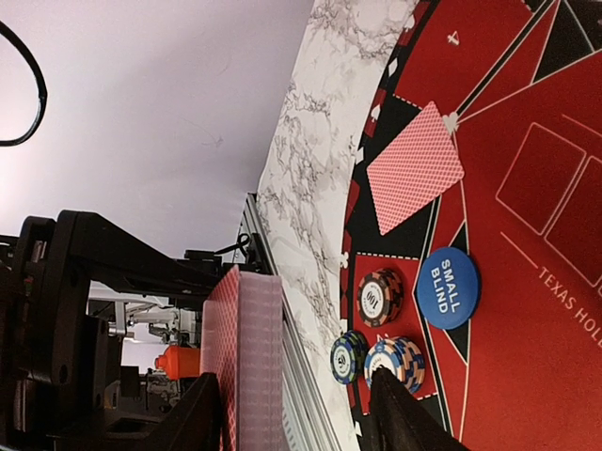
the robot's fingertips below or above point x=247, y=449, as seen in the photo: above
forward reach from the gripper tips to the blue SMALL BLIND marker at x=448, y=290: 7.4 centimeters
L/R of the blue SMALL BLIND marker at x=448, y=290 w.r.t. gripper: right
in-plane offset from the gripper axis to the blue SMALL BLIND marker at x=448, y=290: right by 8.9 centimeters, down by 2.2 centimeters
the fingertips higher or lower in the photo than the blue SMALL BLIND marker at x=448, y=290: lower
